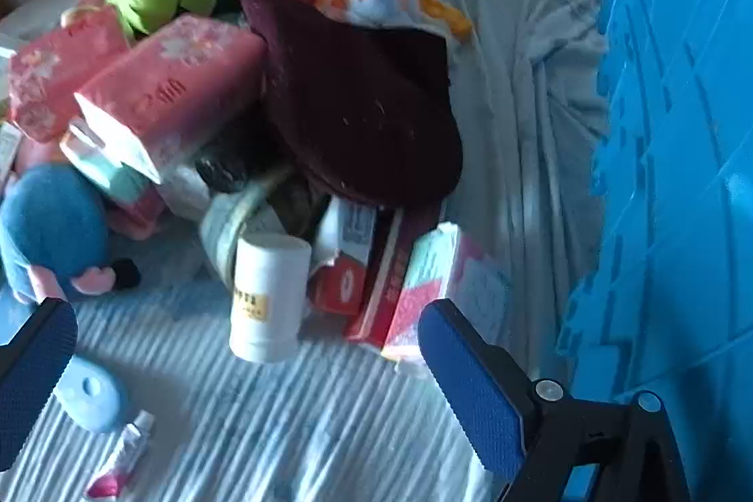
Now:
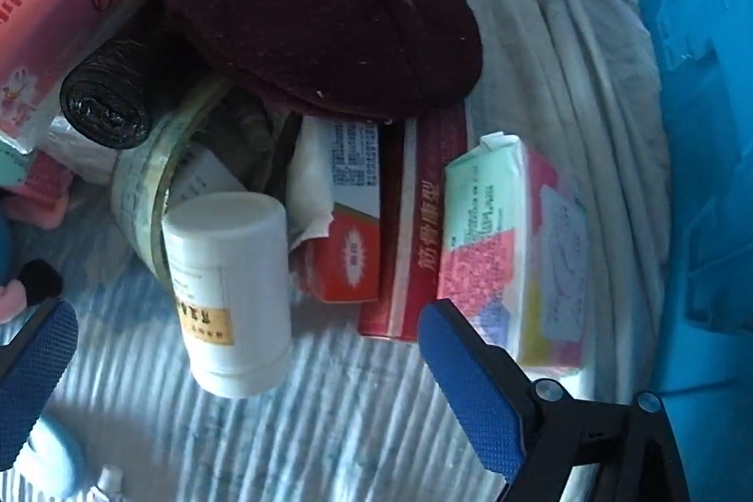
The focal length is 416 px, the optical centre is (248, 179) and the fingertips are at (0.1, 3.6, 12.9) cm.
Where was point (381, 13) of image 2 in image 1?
[391, 142]
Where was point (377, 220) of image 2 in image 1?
[365, 266]
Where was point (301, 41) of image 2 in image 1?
[339, 153]
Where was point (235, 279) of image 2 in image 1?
[277, 281]
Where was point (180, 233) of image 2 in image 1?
[250, 246]
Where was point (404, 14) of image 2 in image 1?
[406, 144]
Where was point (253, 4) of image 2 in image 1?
[316, 125]
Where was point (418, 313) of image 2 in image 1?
[383, 327]
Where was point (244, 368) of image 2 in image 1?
[270, 340]
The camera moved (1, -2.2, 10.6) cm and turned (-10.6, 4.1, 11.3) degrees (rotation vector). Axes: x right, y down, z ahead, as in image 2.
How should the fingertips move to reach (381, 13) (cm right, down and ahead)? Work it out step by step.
Same point in image 1: (391, 142)
Lens distortion: too large to triangulate
Estimated depth ≈ 15.1 cm
Right of the camera ≈ 5.3 cm
Down from the camera ≈ -6.7 cm
Offset = (right, down, depth) - fingertips = (5.3, -6.7, 15.1) - (0.1, 3.6, 12.9) = (5.2, -10.3, 2.2) cm
Between the fingers? no
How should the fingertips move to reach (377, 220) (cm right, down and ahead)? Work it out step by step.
Same point in image 1: (365, 266)
Lens distortion: small
With the camera's turn undone = (365, 266) rotated by (10.6, -4.1, -11.3) degrees = (339, 167)
Shift in y = 167 - 220 = -53 px
Pixels from centre = 167 - 179 = -12 px
Depth = (focal length · move down - pixels from centre · move ahead) / shift = (416 · (-2.2) - (-12) · 10.6) / (-53) = (-915.2 - (-127.2)) / (-53) = -788 / (-53) = 14.9 cm
Right of the camera ≈ 4.8 cm
Down from the camera ≈ 1.5 cm
Offset = (right, down, depth) - fingertips = (4.8, 1.5, 14.9) - (0.1, 3.6, 12.9) = (4.7, -2.1, 2.0) cm
Between the fingers? no
